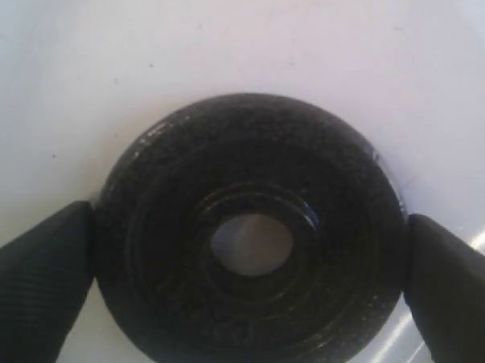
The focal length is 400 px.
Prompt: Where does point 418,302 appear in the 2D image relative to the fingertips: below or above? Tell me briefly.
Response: In the 2D image, point 418,302 is below the fingertips.

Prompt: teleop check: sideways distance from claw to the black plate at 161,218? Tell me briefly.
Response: 1.0 inches to the left or so.

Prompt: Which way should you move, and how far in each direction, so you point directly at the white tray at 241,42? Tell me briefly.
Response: Roughly 0.1 inches to the left and 2.5 inches up.

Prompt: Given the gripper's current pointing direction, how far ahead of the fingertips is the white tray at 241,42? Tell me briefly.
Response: About 0.3 inches along the axis.

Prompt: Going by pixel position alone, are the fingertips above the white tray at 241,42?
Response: No.

